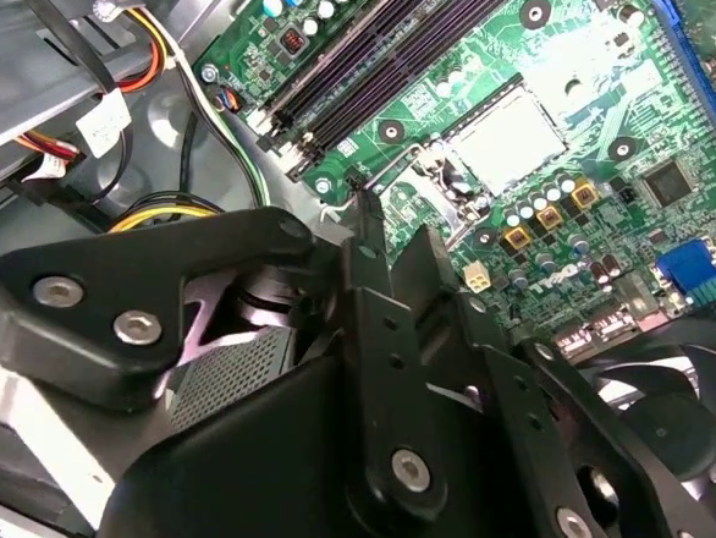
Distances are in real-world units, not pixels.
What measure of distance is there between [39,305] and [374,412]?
0.166 feet

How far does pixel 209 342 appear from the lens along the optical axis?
0.331 feet

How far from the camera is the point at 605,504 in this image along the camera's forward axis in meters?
0.094

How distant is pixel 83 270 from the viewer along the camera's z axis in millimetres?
77

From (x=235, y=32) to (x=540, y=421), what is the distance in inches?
7.57

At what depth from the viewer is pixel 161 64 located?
19.1 cm

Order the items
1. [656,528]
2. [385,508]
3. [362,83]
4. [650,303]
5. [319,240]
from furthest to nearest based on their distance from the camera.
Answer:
[650,303] → [362,83] → [319,240] → [656,528] → [385,508]

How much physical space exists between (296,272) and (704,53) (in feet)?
0.574

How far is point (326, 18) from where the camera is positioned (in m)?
0.188

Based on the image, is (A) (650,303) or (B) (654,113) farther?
(A) (650,303)

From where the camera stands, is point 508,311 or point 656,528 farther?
point 508,311

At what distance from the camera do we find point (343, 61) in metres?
0.200

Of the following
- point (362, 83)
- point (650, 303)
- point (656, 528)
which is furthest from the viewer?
point (650, 303)

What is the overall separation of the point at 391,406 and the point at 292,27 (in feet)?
0.560

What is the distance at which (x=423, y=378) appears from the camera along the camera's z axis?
84mm

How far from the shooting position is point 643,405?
0.646ft

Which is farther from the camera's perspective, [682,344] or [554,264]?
[554,264]

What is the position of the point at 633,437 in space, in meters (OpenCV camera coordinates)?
(0.059, 0.036, 0.103)

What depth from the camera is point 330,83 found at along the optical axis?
20.5 centimetres

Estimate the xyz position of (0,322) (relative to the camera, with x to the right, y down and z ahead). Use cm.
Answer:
(-5.0, 0.7, 6.7)

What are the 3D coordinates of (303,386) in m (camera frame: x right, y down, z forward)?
(-0.009, 0.019, 0.080)

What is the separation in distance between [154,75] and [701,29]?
202 millimetres
